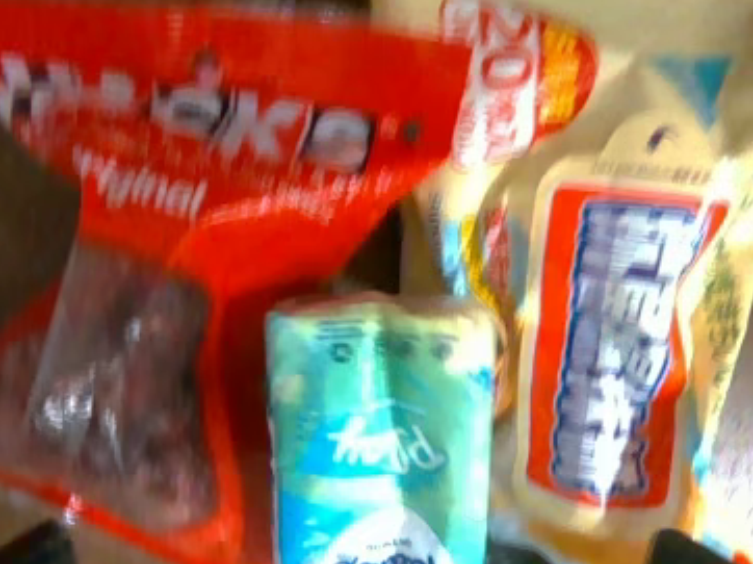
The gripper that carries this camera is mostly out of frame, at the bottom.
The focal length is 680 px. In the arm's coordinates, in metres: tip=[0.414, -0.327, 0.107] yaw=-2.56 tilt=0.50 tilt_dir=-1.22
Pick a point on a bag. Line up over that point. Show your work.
Bag: at (244, 125)
Where the gripper would land: (325, 487)
Gap right in the image ~ -0.019 m
Gap up in the image ~ 0.079 m
Image right, in the arm's axes = (cos(yaw), sin(yaw)) = (cos(-2.56), sin(-2.56)) = (-0.836, -0.549)
Image up, in the arm's axes = (-sin(yaw), cos(yaw)) = (0.549, -0.836)
Move = gap right * image right + gap up * image up = -0.019 * (-0.836, -0.549) + 0.079 * (0.549, -0.836) = (0.059, -0.056) m
Goal = tip + move = (0.414, -0.327) + (0.059, -0.056) = (0.473, -0.383) m
Distance to move = sqrt(0.059**2 + (-0.056)**2) = 0.081 m
Lined up before the move (within 0.02 m)? 0.081 >= 0.02, so no
